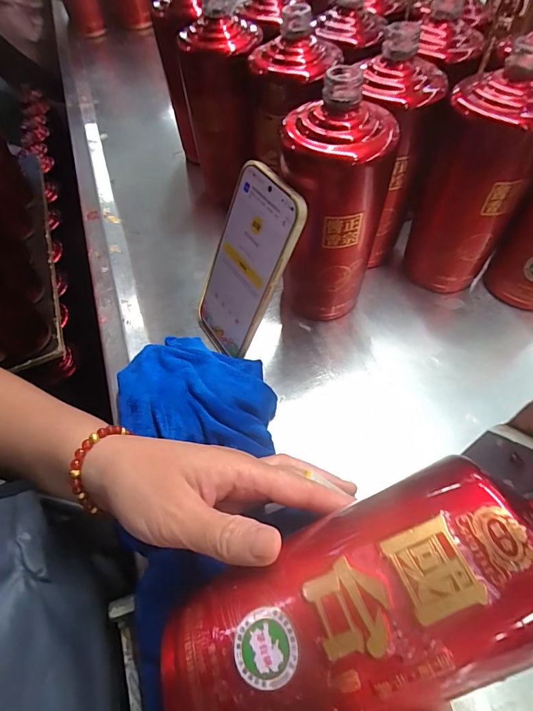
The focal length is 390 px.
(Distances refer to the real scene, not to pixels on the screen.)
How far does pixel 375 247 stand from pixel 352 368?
0.128 metres

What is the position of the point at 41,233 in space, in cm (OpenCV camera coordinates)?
(-39.8, -21.6, 69.1)

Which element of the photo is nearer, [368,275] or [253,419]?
[253,419]

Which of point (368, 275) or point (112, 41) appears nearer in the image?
point (368, 275)

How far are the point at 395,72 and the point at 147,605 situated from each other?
1.273 ft

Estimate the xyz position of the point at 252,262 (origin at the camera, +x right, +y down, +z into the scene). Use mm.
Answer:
(-11, -75, 313)

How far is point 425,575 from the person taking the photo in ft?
0.498

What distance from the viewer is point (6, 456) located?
26.0 cm

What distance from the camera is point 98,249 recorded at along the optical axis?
449 millimetres

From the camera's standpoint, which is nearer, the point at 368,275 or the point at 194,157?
the point at 368,275

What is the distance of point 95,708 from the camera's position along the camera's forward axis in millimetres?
202

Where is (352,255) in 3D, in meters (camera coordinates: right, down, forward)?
(0.070, -0.081, 0.316)

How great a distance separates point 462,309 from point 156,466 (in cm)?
32.5

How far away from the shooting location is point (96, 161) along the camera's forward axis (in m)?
0.618

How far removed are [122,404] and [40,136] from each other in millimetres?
943

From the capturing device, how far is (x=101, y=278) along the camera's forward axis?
0.427m

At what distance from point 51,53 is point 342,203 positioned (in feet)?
3.627

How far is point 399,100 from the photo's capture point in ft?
0.947

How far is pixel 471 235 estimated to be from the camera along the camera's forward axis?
1.108ft

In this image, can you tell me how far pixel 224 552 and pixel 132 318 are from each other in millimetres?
275

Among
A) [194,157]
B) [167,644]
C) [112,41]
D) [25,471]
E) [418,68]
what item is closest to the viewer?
[167,644]

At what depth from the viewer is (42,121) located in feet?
3.129

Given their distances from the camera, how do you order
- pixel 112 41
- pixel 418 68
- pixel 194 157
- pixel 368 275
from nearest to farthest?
pixel 418 68
pixel 368 275
pixel 194 157
pixel 112 41
